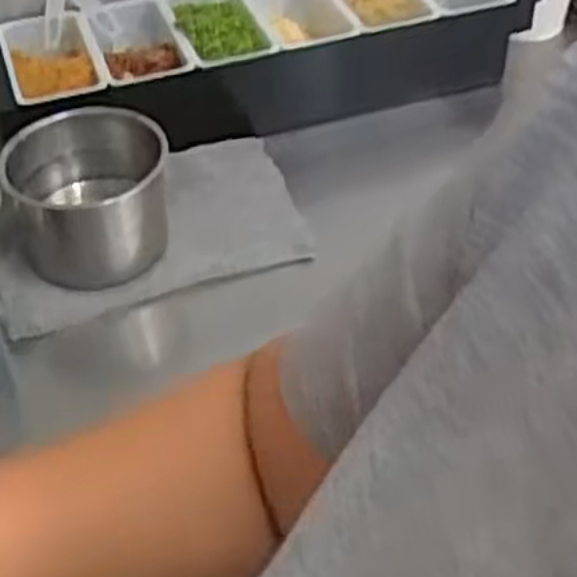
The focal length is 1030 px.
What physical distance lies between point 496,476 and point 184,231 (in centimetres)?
58.8

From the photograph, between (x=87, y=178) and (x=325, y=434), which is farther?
(x=87, y=178)

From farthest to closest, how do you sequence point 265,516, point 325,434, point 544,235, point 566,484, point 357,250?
point 357,250 → point 265,516 → point 325,434 → point 544,235 → point 566,484

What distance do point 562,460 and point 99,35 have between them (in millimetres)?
801

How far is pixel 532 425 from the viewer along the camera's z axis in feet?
0.757

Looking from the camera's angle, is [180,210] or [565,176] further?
[180,210]

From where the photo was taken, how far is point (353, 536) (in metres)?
0.251

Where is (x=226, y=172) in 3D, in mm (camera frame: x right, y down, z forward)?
(-53, -98, 863)

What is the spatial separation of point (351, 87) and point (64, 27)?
26.9 centimetres

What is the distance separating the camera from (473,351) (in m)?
0.252

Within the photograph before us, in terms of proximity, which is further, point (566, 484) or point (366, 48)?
point (366, 48)

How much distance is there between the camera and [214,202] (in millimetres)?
835

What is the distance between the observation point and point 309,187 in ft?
2.876

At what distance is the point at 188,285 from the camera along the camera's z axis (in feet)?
2.515

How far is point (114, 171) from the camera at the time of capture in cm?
81.3

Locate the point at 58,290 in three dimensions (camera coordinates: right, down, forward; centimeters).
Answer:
(-17.1, 0.1, 76.3)

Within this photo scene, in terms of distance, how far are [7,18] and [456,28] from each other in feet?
1.335

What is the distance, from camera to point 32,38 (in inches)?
36.07

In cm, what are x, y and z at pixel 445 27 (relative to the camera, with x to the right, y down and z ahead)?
(13.9, -23.1, 89.8)

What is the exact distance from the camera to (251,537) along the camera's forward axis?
1.333 feet

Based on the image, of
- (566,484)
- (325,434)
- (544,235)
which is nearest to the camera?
(566,484)

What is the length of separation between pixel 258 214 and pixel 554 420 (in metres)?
0.609

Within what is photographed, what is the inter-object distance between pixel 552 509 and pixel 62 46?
0.798m
